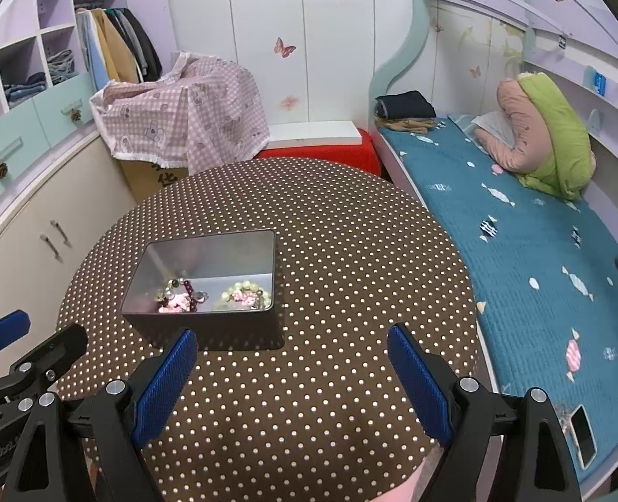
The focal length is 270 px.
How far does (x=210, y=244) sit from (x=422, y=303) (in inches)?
9.15

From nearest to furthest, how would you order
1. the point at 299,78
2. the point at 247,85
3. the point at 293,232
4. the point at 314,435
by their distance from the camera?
the point at 314,435, the point at 293,232, the point at 247,85, the point at 299,78

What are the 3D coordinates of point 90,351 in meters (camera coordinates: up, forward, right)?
(-0.119, 0.231, -0.259)

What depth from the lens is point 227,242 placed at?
26.8 centimetres

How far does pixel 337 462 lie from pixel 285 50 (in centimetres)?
171.5

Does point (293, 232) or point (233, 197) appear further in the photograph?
point (233, 197)

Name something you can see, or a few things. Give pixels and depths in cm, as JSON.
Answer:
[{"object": "bed", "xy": [514, 240], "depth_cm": 73.3}]

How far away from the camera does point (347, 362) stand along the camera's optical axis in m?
0.232

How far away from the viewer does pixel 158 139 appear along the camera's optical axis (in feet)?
2.824

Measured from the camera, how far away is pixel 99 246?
1.203 ft

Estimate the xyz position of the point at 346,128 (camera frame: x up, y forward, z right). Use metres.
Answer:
(0.720, 1.480, 0.229)

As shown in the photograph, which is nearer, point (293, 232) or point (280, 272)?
point (280, 272)

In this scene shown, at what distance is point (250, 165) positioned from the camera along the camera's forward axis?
0.505 metres

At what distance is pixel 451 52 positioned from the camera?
3.879 ft

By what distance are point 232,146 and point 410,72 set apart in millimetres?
1152

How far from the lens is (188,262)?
285 millimetres

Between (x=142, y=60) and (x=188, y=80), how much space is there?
0.487 metres

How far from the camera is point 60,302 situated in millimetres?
621
